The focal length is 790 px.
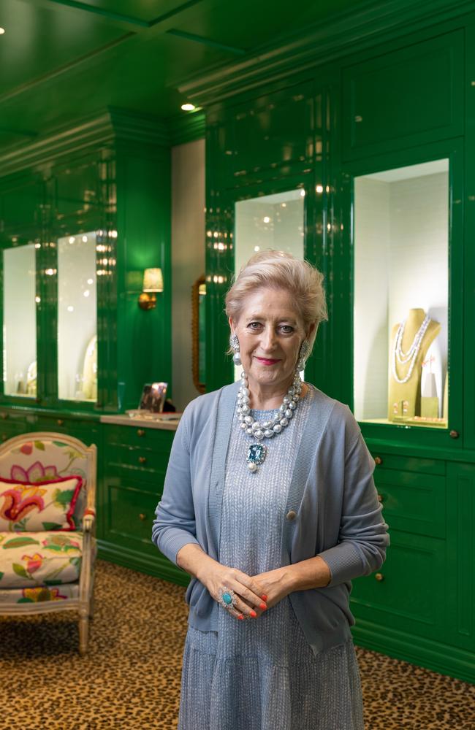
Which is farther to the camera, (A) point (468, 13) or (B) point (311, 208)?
(B) point (311, 208)

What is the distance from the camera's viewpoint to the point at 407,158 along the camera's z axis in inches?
138

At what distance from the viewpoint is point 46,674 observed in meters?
3.47

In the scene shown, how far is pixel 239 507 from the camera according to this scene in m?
1.56

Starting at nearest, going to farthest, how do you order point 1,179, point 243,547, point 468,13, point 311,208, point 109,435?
1. point 243,547
2. point 468,13
3. point 311,208
4. point 109,435
5. point 1,179

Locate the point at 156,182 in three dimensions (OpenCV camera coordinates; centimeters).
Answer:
(-57, -129, 557)

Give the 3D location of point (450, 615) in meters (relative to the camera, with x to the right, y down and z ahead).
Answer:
(0.92, 1.08, 3.41)

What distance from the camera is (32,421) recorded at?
6.24m

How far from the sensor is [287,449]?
1.59 meters

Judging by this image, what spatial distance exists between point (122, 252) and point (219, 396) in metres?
3.87

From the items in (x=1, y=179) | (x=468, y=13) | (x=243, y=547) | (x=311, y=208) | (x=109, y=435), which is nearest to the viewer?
(x=243, y=547)

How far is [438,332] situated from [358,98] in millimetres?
1165

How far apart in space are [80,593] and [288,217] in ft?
7.11

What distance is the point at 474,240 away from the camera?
326cm

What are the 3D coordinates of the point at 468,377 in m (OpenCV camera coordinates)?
(0.96, 0.05, 3.29)

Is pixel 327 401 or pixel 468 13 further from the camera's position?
pixel 468 13

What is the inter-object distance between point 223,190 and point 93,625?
247cm

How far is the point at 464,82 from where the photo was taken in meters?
3.28

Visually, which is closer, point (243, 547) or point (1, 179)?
point (243, 547)

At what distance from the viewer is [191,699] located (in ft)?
5.33

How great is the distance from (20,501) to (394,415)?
197 centimetres

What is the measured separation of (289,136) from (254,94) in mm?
397

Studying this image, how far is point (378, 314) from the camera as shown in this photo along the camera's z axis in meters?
3.86
